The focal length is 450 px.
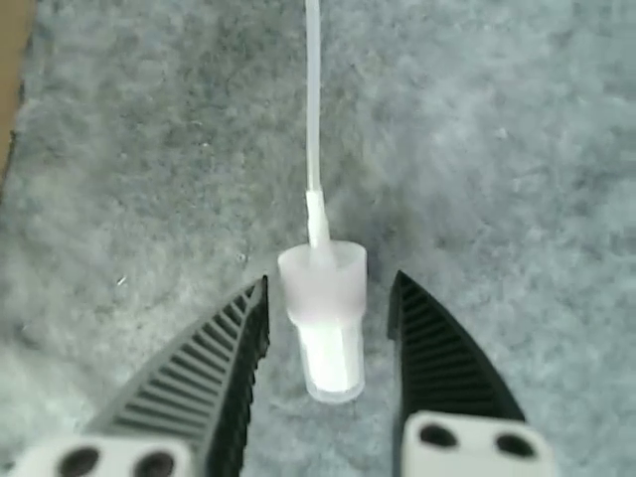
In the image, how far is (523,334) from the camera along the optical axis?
0.500 feet

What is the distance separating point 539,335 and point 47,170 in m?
0.176

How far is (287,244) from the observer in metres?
0.152

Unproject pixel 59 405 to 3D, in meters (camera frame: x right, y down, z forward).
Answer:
(-0.099, 0.063, 0.172)

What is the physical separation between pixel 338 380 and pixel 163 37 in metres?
0.123

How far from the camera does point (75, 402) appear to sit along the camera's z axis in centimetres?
17.1

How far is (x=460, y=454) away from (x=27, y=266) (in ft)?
0.519

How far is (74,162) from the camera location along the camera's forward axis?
15.2 cm

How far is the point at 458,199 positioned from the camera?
14.5cm

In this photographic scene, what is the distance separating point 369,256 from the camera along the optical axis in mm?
151

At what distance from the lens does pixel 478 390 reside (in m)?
0.087

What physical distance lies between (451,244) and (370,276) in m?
0.029

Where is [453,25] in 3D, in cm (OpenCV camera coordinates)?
(4.1, -6.5, 13.5)

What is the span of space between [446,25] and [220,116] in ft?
0.246

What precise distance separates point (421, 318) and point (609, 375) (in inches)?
3.48

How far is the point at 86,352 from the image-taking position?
16.7 centimetres

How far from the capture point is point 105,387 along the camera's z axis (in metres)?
0.169

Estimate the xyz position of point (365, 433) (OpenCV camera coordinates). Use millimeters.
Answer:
(18, 70, 165)
